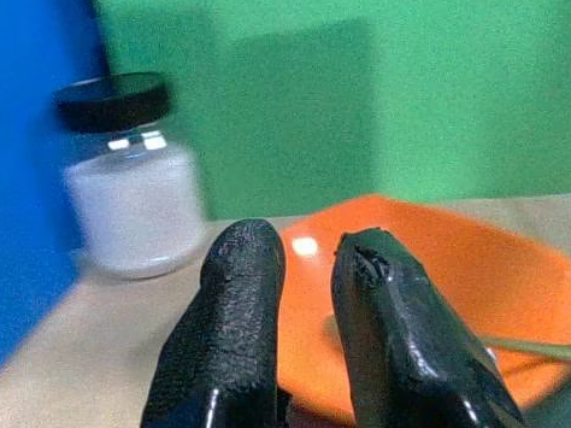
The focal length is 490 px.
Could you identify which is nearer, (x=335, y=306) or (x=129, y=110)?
(x=335, y=306)

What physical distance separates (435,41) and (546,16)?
9.1 centimetres

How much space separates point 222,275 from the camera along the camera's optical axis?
7.5 cm

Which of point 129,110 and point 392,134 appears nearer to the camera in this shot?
point 129,110

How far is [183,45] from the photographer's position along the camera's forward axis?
1.421ft

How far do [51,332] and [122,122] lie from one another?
17.2 cm

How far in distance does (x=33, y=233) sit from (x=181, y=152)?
0.445 feet

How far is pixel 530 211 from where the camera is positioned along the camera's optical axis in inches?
18.51

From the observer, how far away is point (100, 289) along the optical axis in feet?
1.379

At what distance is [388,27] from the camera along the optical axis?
421 mm

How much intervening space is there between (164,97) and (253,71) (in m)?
0.097

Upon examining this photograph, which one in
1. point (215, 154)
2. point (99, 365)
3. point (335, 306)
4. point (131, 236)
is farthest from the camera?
point (215, 154)

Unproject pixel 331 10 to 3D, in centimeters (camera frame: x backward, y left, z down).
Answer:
(-41.6, -3.9, -17.4)

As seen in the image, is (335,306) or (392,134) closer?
(335,306)

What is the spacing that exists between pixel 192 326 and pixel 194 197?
0.386 m

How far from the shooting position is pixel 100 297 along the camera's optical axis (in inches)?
16.19

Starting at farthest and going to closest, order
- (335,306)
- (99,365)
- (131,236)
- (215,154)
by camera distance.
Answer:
(215,154) > (131,236) > (99,365) > (335,306)

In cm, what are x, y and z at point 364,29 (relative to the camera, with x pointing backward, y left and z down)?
(-42.3, -6.8, -15.9)

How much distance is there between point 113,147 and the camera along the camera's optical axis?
37.1 cm

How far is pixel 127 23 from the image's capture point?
42.5 cm

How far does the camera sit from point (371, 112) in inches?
18.07

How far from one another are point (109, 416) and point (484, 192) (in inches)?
15.58

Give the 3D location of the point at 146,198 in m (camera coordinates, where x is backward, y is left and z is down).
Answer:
(-0.395, 0.113, -0.013)
